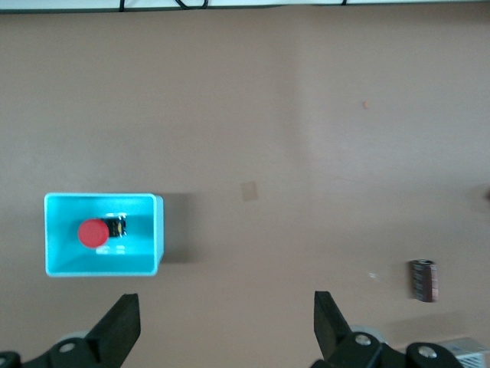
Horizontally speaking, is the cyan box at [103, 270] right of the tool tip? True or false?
false
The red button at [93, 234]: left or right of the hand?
Left, I think.
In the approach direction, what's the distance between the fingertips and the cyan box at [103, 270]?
I'd say 23.5 cm.
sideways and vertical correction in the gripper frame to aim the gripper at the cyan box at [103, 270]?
Move the gripper 18.7 cm left and 7.2 cm down.
